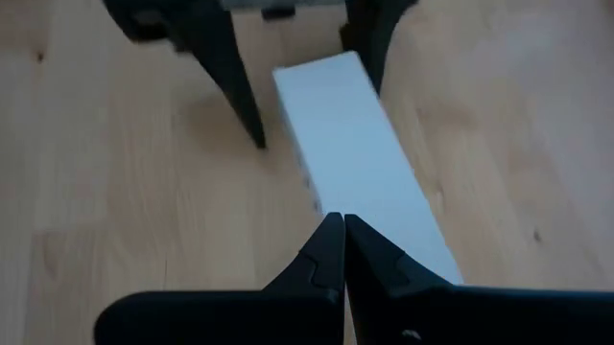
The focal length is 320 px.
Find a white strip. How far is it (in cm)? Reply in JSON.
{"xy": [357, 167], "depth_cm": 16.8}
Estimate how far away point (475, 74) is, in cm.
24.6
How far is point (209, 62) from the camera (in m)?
0.160
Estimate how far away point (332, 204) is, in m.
0.160
